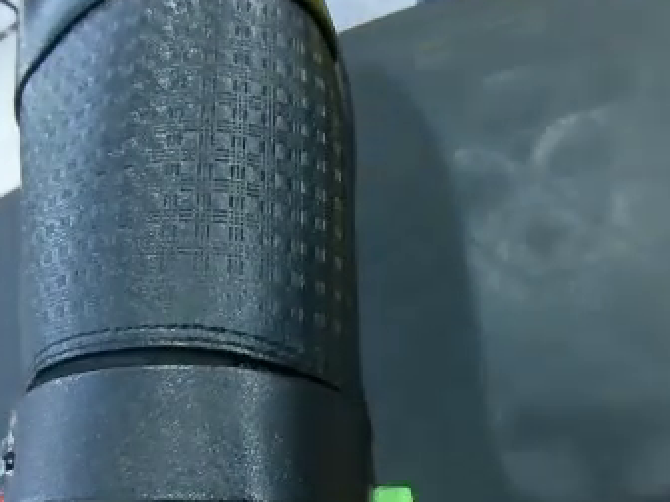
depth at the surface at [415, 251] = 32.2 centimeters
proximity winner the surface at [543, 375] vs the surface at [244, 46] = the surface at [244, 46]
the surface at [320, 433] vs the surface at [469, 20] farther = the surface at [469, 20]
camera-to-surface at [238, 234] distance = 11.1 centimeters
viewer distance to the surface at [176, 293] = 10.6 centimeters
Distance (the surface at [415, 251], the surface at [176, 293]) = 22.5 centimeters
